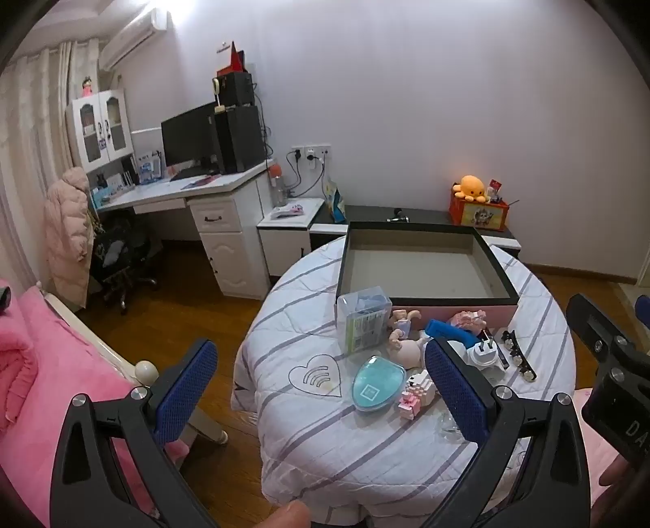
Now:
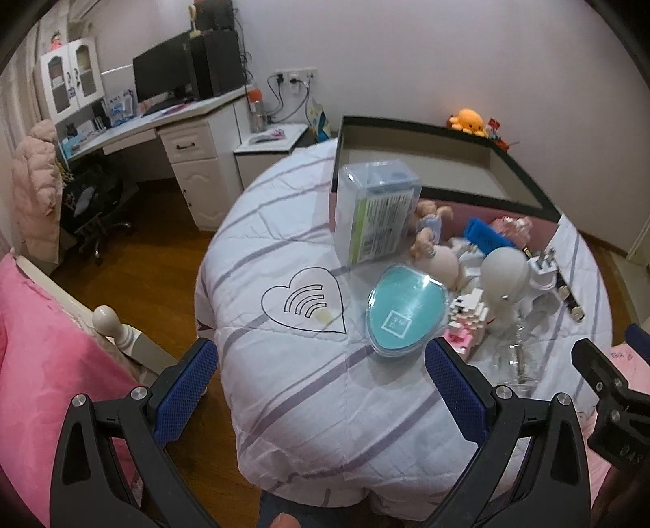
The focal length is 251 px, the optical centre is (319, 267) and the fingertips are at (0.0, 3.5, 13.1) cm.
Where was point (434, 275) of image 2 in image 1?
[400, 360]
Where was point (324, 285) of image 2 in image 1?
[329, 367]
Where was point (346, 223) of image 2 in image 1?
[342, 329]
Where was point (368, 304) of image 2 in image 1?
[354, 380]
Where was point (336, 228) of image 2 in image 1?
[338, 330]
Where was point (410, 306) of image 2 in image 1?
[379, 381]
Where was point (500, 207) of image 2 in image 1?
[460, 304]
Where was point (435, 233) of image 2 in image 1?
[404, 332]
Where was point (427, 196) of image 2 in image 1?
[401, 304]
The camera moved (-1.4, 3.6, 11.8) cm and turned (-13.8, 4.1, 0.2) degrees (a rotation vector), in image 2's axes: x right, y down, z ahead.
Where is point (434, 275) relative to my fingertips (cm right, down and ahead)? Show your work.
In image 1: (400, 360)
Lens distortion: small
Without the rotation = (400, 360) rotated by (13.8, -4.1, -0.2) degrees = (377, 294)
Parallax in x = 377 - 434 = -57 px
Pixels from centre = 377 - 319 = 58 px
Depth = (focal length * move right - pixels from centre * move ahead) / parallax = (251 * (-1.4) - 58 * 11.8) / (-57) = (-351.4 - 684.4) / (-57) = -1035.8 / (-57) = 18.2 cm
Right of the camera ≈ 9.0 cm
Down from the camera ≈ 0.6 cm
Offset = (right, down, depth) - fingertips = (9.0, 0.6, 18.2) - (0.0, 3.5, 13.1) = (9.0, -2.9, 5.1) cm
If I closed now, would that point be between the fingertips? no
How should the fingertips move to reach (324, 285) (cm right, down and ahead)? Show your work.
In image 1: (329, 367)
Lens distortion: too large to triangulate
Depth ≈ 20.8 cm
Right of the camera = (x - centre x) * depth / focal length = (324 - 319) * 20.8 / 251 = 0.4 cm
Down from the camera = (y - centre y) * depth / focal length = (285 - 267) * 20.8 / 251 = 1.5 cm
Offset = (right, down, depth) - fingertips = (0.4, 1.5, 20.8) - (0.0, 3.5, 13.1) = (0.4, -2.0, 7.7) cm
If I closed now, would that point be between the fingertips? no
